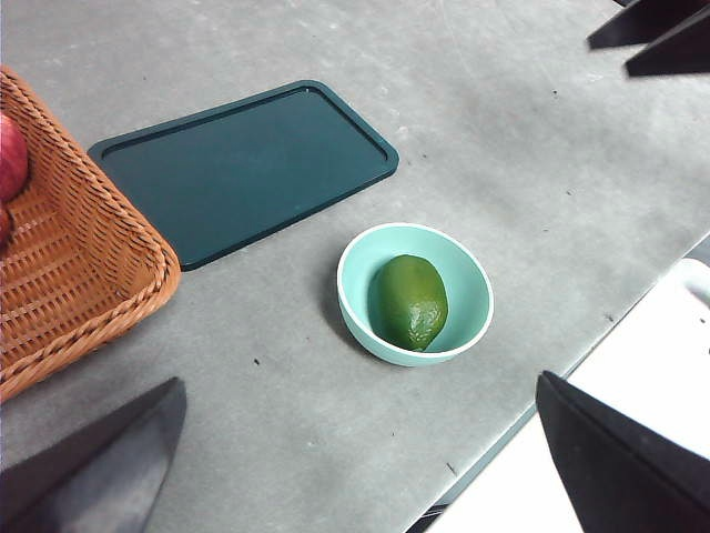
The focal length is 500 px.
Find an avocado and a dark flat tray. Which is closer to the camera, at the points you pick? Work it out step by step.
Avocado: pixel (409, 301), depth ≈ 38.2 cm
Dark flat tray: pixel (239, 167), depth ≈ 48.9 cm
Depths: 38.2 < 48.9
Closer to the camera: avocado
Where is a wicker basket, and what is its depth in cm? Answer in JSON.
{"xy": [78, 279], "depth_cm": 37.8}
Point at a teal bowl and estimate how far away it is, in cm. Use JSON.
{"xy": [355, 268], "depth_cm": 40.9}
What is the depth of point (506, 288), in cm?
46.5
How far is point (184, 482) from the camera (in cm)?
31.9
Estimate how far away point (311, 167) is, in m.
0.507
